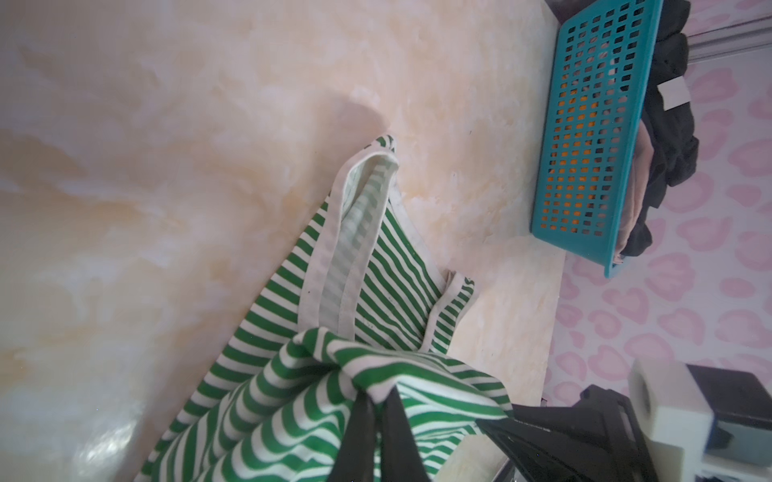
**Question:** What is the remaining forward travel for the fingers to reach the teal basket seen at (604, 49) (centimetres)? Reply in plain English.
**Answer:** The forward offset of the teal basket seen at (604, 49) from the gripper's fingertips along the approach axis is 31.5 cm.

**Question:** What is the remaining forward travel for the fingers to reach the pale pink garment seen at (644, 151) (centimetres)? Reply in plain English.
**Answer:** The forward offset of the pale pink garment seen at (644, 151) from the gripper's fingertips along the approach axis is 23.9 cm.

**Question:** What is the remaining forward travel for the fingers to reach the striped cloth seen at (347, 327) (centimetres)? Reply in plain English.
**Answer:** The forward offset of the striped cloth seen at (347, 327) from the gripper's fingertips along the approach axis is 7.3 cm.

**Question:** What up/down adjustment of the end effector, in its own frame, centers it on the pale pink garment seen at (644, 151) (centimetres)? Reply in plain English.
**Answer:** The gripper's vertical error to the pale pink garment seen at (644, 151), expressed in its own frame, is 3.7 cm up.

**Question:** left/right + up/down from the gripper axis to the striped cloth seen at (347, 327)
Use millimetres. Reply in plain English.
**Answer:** The in-plane displacement from the gripper axis to the striped cloth seen at (347, 327) amounts to 18 mm to the left and 39 mm down.

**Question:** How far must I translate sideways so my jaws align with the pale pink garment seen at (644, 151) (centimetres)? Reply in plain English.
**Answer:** For the fingers to line up with the pale pink garment seen at (644, 151), the hand should shift 29.6 cm to the right.

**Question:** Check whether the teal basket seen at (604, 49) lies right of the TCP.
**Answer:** yes

